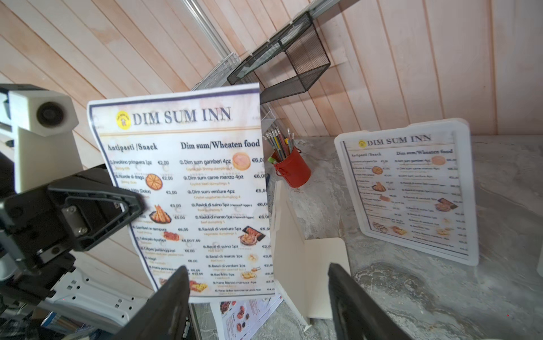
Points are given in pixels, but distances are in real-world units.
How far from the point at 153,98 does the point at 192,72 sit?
753mm

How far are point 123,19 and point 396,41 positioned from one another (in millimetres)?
847

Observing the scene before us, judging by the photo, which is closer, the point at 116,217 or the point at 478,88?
the point at 116,217

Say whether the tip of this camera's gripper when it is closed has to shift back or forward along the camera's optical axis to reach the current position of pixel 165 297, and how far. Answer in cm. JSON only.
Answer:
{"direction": "back", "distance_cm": 2.2}

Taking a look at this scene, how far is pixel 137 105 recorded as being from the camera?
0.456ft

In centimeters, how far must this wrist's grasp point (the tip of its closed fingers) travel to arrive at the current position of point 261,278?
9.5

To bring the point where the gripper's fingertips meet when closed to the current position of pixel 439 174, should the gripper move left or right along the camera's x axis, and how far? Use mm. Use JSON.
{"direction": "right", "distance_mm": 250}

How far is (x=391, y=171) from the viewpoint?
31.3 centimetres

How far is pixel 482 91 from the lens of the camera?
0.370 metres

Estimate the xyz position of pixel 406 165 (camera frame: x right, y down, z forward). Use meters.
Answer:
(0.224, -0.004, 0.291)

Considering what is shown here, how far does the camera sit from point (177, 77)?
0.762 m

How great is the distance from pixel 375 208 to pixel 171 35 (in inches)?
34.37

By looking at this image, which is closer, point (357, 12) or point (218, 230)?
point (218, 230)

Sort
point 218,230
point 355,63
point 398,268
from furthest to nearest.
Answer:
point 355,63 > point 398,268 > point 218,230

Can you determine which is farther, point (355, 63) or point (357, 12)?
point (355, 63)

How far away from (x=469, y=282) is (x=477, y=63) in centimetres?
35.6

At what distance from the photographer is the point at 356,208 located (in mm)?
397

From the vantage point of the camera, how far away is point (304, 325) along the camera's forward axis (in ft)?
1.247

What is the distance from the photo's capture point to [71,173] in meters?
0.180

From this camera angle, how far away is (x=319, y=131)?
31.18 inches

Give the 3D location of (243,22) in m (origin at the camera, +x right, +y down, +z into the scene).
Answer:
(-0.057, -0.469, 0.658)

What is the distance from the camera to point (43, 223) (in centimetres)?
15.9

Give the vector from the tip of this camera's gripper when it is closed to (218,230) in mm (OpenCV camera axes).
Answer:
(-37, -1, 68)

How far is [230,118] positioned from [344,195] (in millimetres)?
473

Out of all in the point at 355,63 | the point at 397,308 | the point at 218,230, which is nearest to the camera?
the point at 218,230

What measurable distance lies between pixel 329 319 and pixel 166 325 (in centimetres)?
39.3

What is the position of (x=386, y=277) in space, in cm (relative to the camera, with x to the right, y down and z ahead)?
(23.0, 18.6, 34.4)
